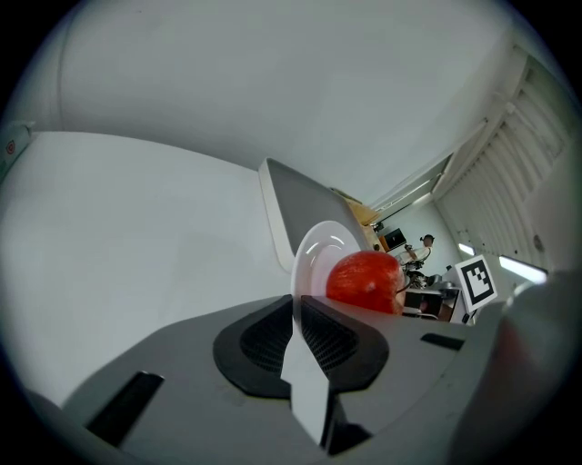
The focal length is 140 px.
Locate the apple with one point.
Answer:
(364,280)

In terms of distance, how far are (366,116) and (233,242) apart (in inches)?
22.93

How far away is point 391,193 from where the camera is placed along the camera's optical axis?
1201 millimetres

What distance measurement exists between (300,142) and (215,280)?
46.4cm

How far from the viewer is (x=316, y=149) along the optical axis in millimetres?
466

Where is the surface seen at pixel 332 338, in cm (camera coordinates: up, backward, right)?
(-6.3, -6.6, 2.3)

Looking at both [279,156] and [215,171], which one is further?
[279,156]

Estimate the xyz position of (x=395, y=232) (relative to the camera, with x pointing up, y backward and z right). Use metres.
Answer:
(-0.029, -4.163, 3.603)

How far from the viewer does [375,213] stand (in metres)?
1.666

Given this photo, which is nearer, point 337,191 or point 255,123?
point 255,123

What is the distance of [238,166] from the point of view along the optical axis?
26.5 cm

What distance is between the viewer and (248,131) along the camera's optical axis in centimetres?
31.6

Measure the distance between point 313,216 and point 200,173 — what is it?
9.50 inches

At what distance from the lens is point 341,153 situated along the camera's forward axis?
20.76 inches

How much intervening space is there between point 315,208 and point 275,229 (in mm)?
152

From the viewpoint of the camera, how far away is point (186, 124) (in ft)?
0.740

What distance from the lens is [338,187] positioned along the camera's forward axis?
0.795 meters

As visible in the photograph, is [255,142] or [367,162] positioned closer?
[255,142]

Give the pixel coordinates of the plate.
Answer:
(318, 251)
